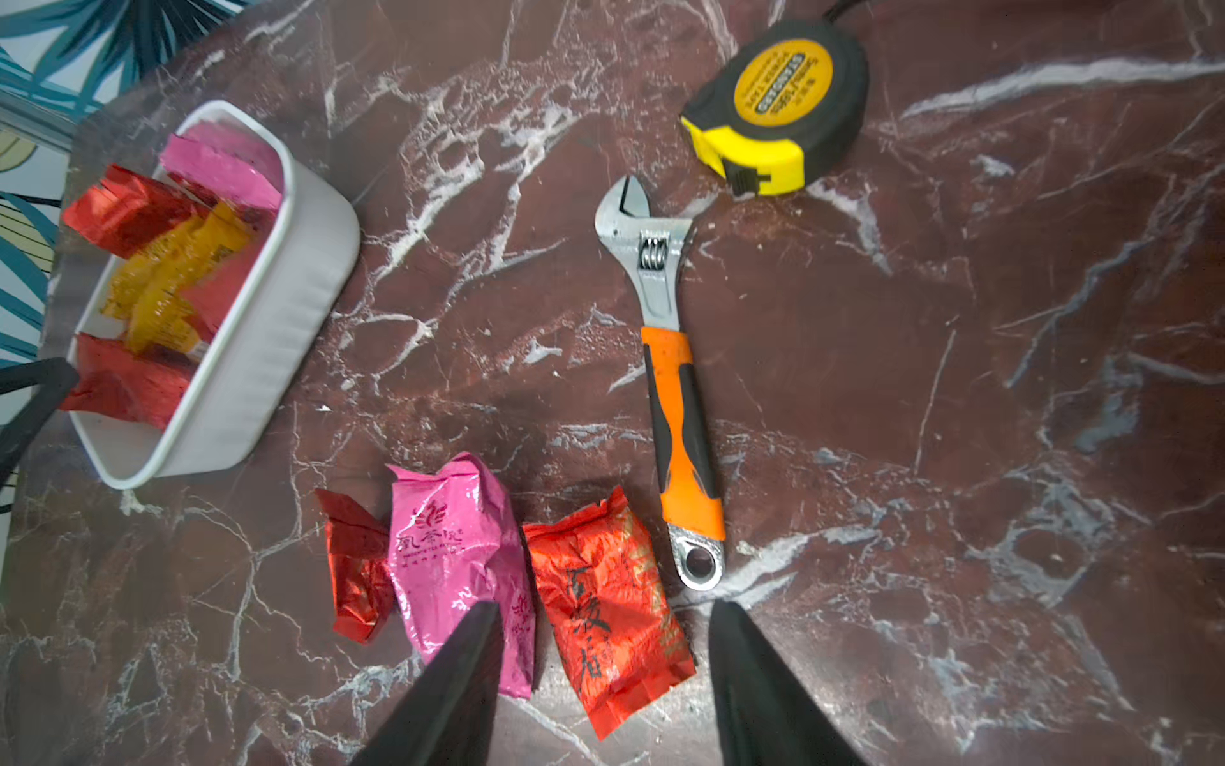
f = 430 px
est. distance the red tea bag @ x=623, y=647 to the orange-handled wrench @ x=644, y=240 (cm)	18.6
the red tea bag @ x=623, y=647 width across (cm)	5.5
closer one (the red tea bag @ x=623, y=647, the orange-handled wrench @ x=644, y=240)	red tea bag
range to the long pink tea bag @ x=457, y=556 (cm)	21.0
